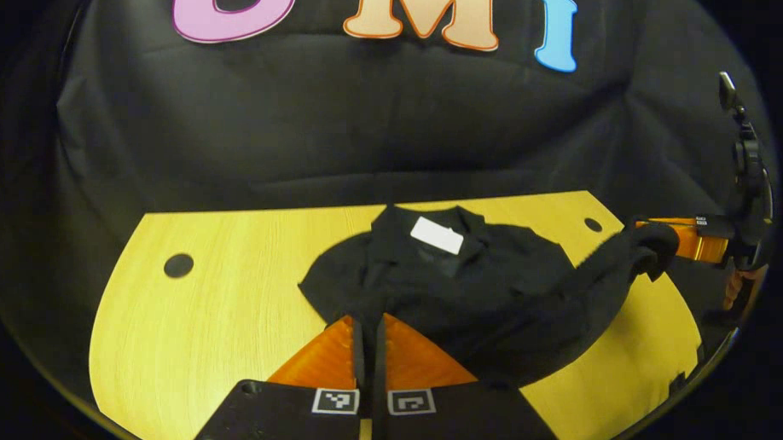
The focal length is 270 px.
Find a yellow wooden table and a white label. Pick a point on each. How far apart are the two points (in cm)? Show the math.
Yellow wooden table: at (211, 314), depth ≈ 26.2 cm
White label: at (437, 235), depth ≈ 44.6 cm
Offset in the image plane ≈ 32.0 cm
Depth offset = 44.6 − 26.2 = 18.4 cm
Straight-line distance = √(offset in the image plane² + depth offset²) = √(32.0² + 18.4²) = 36.9 cm
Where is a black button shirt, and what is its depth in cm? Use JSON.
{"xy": [477, 289], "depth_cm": 33.7}
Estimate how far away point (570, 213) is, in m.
0.492
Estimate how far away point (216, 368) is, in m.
0.199
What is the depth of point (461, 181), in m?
0.718
